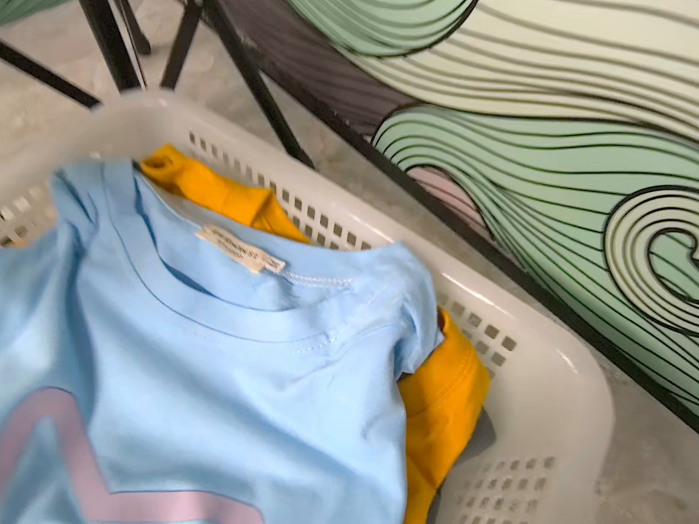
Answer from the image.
range to the yellow shirt @ (442, 408): 25.6 cm
the surface at (32, 414) camera range: 21.7 cm
the surface at (243, 324) distance from lens: 25.6 cm
extra depth of the surface at (429, 145) over the surface at (420, 372): 15.7 cm
more distant: the surface at (524, 210) or the surface at (563, 121): the surface at (524, 210)
measured depth of the surface at (447, 49): 35.8 cm
estimated 3D distance, the surface at (243, 324) to the yellow shirt @ (442, 408): 12.5 cm
